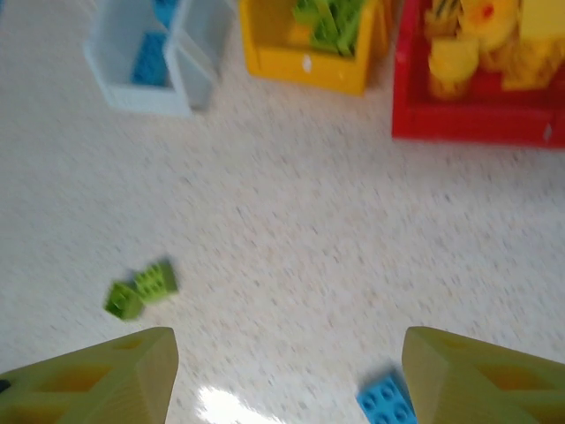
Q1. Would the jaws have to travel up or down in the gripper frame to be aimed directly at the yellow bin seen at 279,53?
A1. up

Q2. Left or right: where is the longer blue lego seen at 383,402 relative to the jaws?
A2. right

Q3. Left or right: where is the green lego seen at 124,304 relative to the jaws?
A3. left

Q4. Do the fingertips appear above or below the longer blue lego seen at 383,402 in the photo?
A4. above

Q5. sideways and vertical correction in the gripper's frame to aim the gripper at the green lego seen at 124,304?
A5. 16.3 cm left and 16.2 cm down

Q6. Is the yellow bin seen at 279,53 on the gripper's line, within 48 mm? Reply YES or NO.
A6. NO

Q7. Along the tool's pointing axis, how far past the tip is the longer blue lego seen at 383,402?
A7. ~9.8 cm

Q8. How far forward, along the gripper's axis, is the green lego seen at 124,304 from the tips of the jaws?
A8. ~20.3 cm

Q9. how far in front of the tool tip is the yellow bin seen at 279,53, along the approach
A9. ~27.5 cm

